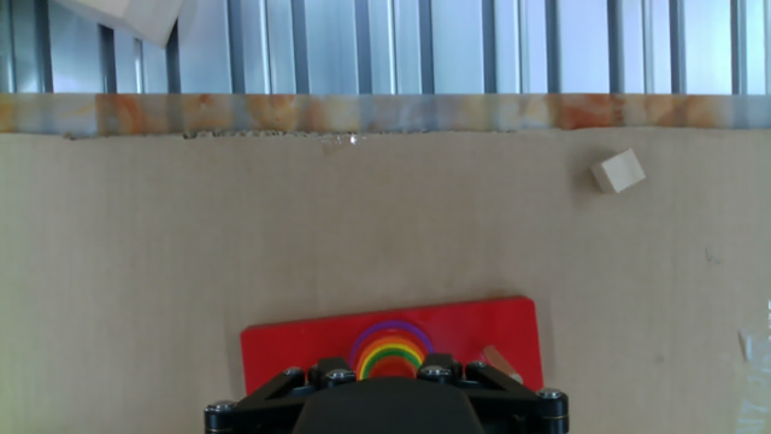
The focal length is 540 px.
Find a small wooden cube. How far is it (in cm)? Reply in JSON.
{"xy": [619, 174], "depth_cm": 32.5}
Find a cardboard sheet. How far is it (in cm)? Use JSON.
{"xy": [181, 240], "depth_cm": 34.2}
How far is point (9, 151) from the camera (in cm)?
33.9
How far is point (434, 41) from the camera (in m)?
0.348
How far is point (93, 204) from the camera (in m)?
0.340
